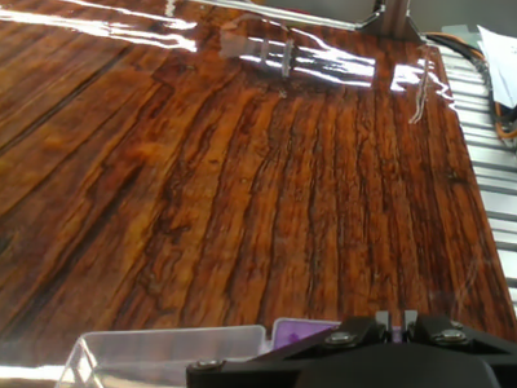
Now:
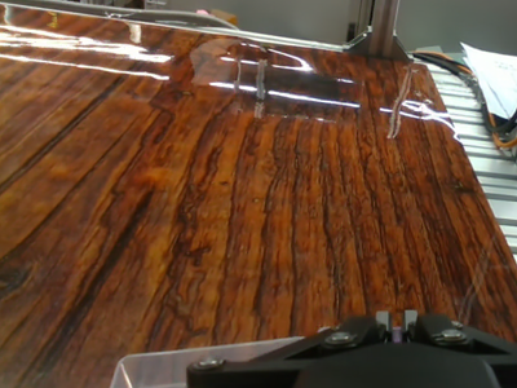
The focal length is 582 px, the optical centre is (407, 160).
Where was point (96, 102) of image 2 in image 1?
[99, 73]
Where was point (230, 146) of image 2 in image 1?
[226, 124]
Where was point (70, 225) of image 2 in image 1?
[56, 197]
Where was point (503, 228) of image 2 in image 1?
[491, 221]
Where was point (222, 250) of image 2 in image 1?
[202, 229]
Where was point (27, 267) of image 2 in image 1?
[9, 236]
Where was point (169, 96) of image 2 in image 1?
[173, 69]
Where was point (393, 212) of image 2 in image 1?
[381, 200]
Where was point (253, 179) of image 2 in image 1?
[244, 158]
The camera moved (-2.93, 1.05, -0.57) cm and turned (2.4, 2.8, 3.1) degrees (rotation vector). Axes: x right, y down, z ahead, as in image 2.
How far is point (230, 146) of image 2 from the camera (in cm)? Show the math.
In image 1: (226, 124)
Lens distortion: small
Corrected for the turn = (226, 124) rotated by (-2.4, -2.8, -3.1) degrees = (194, 159)
Shift in x = 194 - 230 = -36 px
Pixels from centre = 194 - 407 = -213 px
Depth = (focal length · move right - pixels from centre · move ahead) / shift = (582 · (-2.93) - (-213) · (-0.57)) / (-36) = (-1705.26 - 121.41) / (-36) = -1826.67 / (-36) = 50.7 cm
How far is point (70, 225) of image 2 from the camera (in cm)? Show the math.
In image 1: (56, 197)
Lens distortion: small
Corrected for the turn = (56, 197) rotated by (-2.4, -2.8, -3.1) degrees = (18, 244)
Shift in x = 18 - 70 = -52 px
Pixels from centre = 18 - 407 = -389 px
Depth = (focal length · move right - pixels from centre · move ahead) / shift = (582 · (-2.93) - (-389) · (-0.57)) / (-52) = (-1705.26 - 221.73) / (-52) = -1926.99 / (-52) = 37.1 cm
